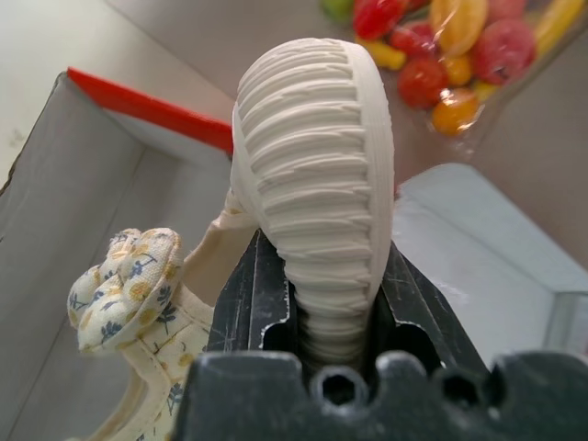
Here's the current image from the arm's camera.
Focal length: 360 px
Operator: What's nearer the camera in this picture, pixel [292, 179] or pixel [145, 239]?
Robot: pixel [292, 179]
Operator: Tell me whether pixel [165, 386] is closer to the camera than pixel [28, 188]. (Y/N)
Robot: Y
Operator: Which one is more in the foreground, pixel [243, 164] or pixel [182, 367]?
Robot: pixel [243, 164]
